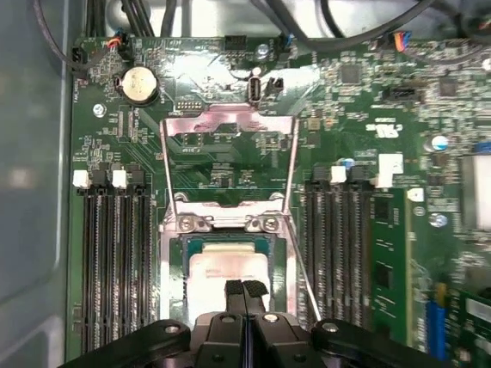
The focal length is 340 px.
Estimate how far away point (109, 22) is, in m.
0.217
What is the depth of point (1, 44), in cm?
13.7
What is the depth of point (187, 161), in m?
0.195
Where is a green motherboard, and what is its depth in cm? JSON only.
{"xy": [377, 126], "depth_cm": 19.8}
